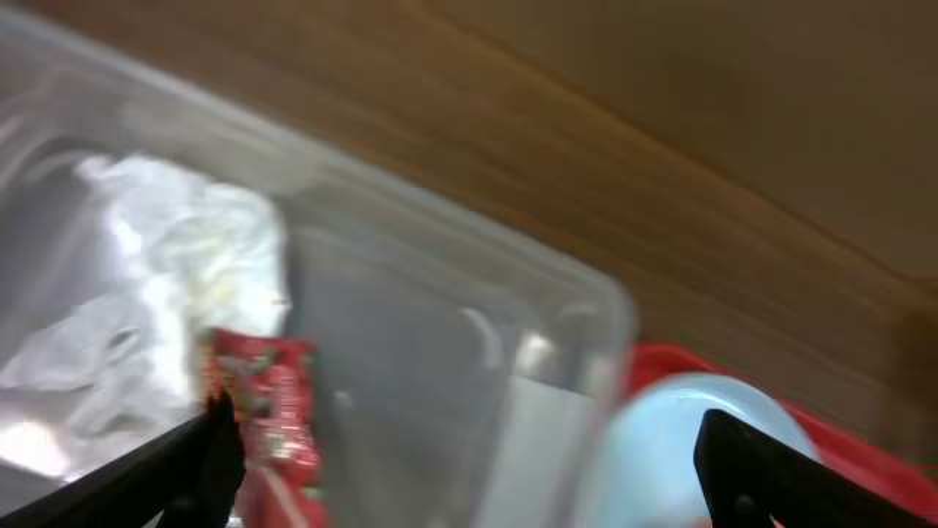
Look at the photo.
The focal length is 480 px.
Relative to where the hand is now, is the red tray at (x=858, y=461) left or right? Reply in plain English.
Should be right.

camera to the red tray at (x=858, y=461) distance pls
Reply in plain English.
Around 346 millimetres.

Looking at the wrist feed, should the fingers be moved up or down to point at the red tray at (x=858, y=461)? Reply in plain English.
Direction: down.

